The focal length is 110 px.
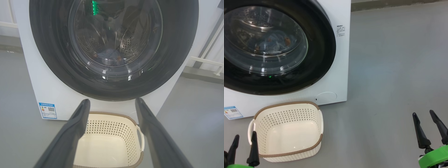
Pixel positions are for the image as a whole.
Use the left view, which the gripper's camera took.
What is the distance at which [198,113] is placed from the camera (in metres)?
0.827

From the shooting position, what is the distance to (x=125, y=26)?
0.371 m

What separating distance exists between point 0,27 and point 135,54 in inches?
49.88

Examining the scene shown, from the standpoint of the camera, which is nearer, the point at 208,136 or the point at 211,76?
the point at 208,136

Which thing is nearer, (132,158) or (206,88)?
(132,158)

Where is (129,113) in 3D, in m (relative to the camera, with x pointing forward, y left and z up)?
(0.567, -0.088, -0.145)

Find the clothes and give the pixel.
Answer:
(110, 57)

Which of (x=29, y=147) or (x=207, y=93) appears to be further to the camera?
(x=207, y=93)

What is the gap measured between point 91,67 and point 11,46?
971 millimetres

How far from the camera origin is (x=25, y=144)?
0.473 meters

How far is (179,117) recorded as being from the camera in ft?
2.513

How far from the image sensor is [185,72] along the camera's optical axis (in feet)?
4.472

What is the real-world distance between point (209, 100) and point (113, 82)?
1.092 meters

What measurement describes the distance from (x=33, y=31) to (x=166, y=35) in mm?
385

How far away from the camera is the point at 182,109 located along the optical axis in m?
0.840

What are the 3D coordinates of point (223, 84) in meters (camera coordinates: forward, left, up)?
(1.395, -1.469, -0.003)

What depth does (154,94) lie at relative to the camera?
1.662 ft

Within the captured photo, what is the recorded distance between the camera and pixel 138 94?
439 millimetres
